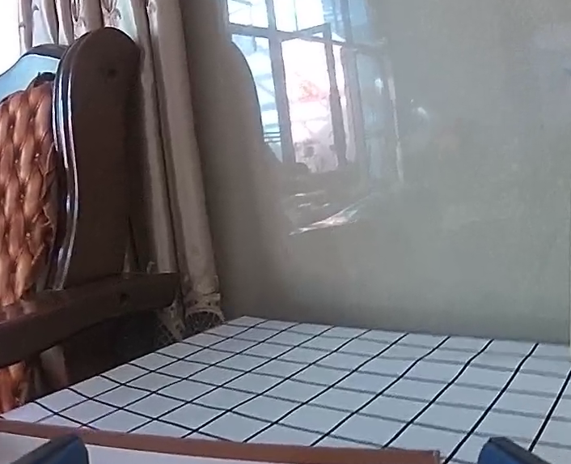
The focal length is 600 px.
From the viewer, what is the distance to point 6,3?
51.60 inches

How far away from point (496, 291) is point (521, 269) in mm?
38

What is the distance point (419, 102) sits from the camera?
0.641 m

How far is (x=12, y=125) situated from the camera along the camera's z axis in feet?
2.648

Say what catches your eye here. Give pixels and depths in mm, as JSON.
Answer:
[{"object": "desk", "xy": [543, 398], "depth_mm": 429}]

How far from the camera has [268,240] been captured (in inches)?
31.20

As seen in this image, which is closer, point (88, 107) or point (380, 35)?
point (380, 35)

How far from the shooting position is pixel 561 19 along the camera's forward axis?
20.89 inches

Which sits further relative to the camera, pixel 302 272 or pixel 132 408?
pixel 302 272

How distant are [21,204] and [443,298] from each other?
551mm

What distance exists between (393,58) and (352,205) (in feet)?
0.584

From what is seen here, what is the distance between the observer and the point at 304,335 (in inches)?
26.25

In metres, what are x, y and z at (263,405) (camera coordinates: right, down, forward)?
(-0.019, 0.143, 0.487)

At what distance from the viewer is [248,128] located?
787mm

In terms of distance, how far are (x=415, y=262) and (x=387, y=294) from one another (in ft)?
0.180

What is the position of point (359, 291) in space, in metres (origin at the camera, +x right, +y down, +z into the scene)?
(0.088, 0.070, 0.717)

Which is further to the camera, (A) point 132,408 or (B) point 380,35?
(B) point 380,35

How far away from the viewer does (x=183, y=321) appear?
32.42 inches
